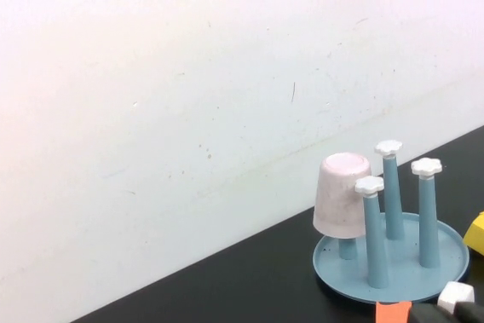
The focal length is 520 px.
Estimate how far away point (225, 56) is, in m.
0.675
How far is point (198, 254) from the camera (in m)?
0.768
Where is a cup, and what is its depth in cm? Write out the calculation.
Pixel: (341, 196)
Opposite edges: (338, 238), (346, 152)
Size in pixels = √((346 − 338)² + (238 − 152)²) = 86 px
Physical size ≈ 10.9 cm
Depth = focal length × physical size ÷ size in pixels = 520 × 10.9 ÷ 86 = 65.9 cm
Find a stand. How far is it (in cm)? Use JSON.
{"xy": [404, 285], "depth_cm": 63.9}
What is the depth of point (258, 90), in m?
0.721
